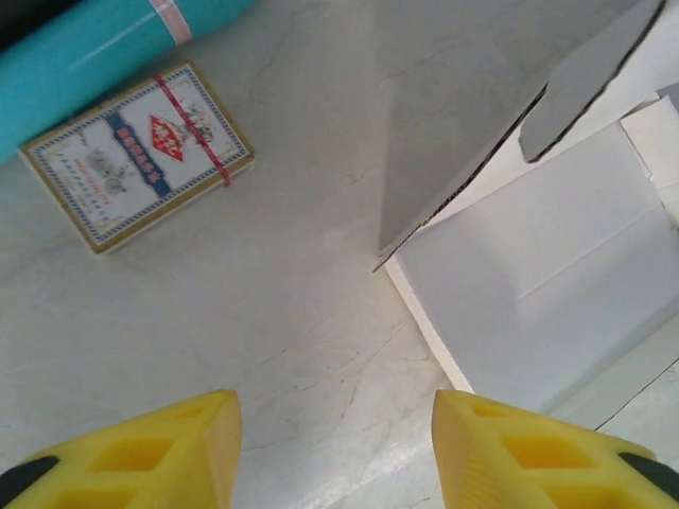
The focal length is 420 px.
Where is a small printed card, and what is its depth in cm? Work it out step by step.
Pixel: (131, 159)
Endpoints: (59, 203), (222, 106)
Size in pixels = sqrt((222 - 59)^2 + (203 - 106)^2) = 190 px
Physical size ≈ 8.7 cm
Distance from the camera = focal length * physical size / size in pixels = 420 * 8.7 / 190 = 19.2 cm
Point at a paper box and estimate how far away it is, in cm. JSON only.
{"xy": [536, 275], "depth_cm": 25.3}
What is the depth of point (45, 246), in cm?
19.8
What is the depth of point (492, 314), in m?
0.24
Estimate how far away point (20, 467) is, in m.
0.06
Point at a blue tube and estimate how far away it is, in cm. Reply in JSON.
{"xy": [100, 41], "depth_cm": 18.0}
